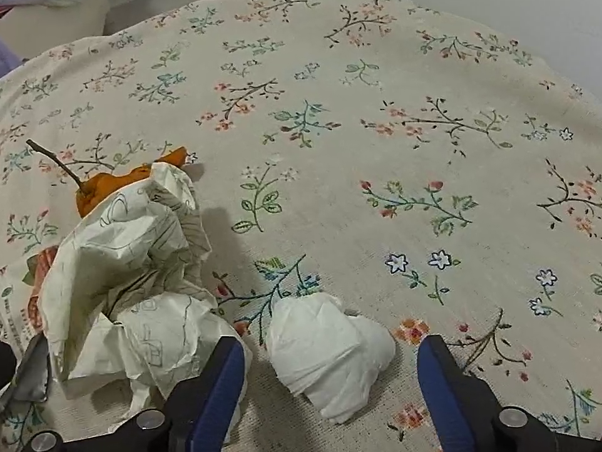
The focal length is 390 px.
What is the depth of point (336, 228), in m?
0.164
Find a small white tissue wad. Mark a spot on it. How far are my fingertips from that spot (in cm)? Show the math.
Where the fingertips would meet: pixel (335, 352), depth ~ 12.9 cm
Small white tissue wad: pixel (328, 355), depth ~ 11.4 cm
Ahead = object depth - fingertip depth = 11.4 - 12.9 = -1.5 cm
Right of the fingertips ~ -0.2 cm
Down from the fingertips ~ -0.3 cm
Distance = sqrt(ahead**2 + right**2 + down**2) = sqrt((-1.5)**2 + (-0.2)**2 + (-0.3)**2) = 1.5 cm
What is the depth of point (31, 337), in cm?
12.6
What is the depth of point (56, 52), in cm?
28.7
